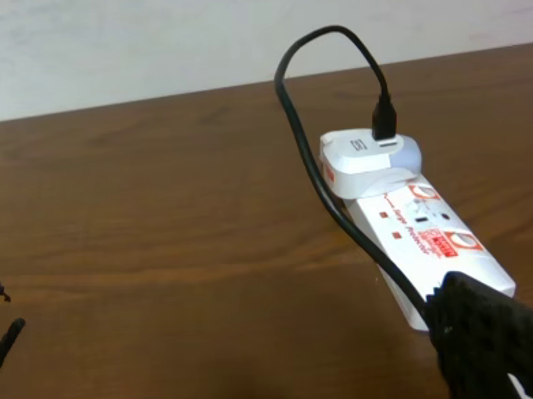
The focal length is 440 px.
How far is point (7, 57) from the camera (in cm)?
57.3
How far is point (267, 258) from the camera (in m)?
0.32
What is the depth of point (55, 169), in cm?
49.0
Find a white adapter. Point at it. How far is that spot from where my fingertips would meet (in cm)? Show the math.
Where the fingertips would meet: pixel (202, 320), depth ≈ 9.5 cm
White adapter: pixel (368, 166), depth ≈ 32.5 cm
Ahead = object depth - fingertip depth = 32.5 - 9.5 = 23.0 cm
Right of the fingertips ≈ 12.2 cm
Down from the fingertips ≈ -2.9 cm
Total distance = sqrt(ahead^2 + right^2 + down^2) = sqrt(23.0^2 + 12.2^2 + (-2.9)^2) = 26.2 cm
